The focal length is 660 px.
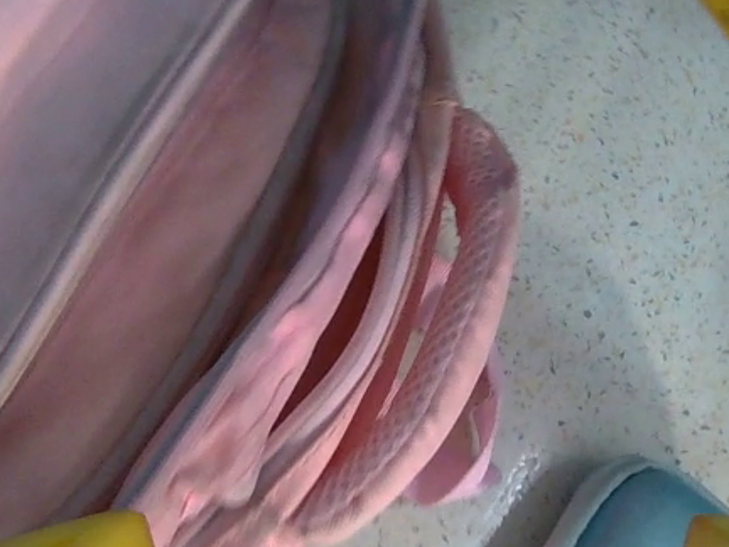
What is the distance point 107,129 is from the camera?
14.9 centimetres

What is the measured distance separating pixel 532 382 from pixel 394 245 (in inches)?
4.11

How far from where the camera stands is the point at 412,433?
0.17m

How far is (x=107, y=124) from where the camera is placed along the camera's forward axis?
15.0cm

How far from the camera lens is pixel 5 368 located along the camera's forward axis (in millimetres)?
130

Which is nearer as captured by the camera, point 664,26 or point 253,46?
point 253,46

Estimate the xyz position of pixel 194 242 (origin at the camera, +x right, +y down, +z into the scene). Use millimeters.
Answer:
(-38, -7, 151)

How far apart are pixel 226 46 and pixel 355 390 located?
0.297ft

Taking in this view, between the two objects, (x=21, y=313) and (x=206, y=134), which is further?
(x=206, y=134)

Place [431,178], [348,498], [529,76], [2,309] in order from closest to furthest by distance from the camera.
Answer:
[2,309], [348,498], [431,178], [529,76]

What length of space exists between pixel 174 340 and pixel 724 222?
0.26m

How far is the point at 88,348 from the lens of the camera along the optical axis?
0.14 meters

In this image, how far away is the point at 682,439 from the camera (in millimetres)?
253

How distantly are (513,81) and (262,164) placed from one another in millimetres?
165

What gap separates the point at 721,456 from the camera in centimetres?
25.4

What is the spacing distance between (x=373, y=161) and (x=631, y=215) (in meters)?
0.17

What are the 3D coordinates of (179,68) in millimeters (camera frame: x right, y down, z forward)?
(-43, -47, 158)

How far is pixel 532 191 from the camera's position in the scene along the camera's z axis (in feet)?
0.89

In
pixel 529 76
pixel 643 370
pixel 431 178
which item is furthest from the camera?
pixel 529 76

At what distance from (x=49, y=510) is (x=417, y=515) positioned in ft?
0.41

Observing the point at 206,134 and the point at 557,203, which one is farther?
the point at 557,203

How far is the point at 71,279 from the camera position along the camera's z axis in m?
0.14

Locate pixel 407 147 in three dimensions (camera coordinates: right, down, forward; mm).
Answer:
(11, -32, 171)
